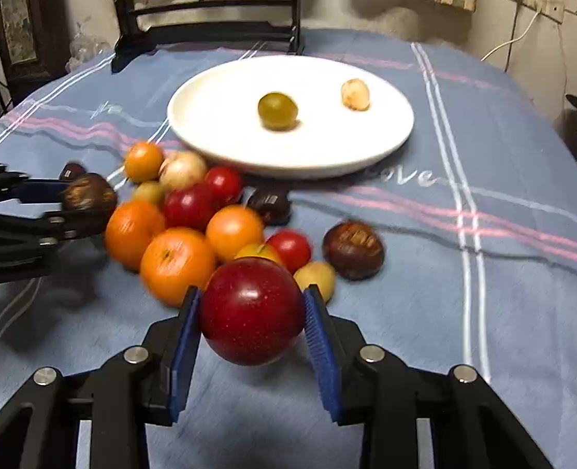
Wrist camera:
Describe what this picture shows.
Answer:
A dark gripper holds a round, dark red item above a pile of colorful fruit-like objects on a blue patterned tablecloth, with a white dish behind them.
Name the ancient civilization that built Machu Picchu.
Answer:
The Inca
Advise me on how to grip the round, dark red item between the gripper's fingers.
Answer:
Gently, without squeezing too hard
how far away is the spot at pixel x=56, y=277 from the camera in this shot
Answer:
Around 189mm.
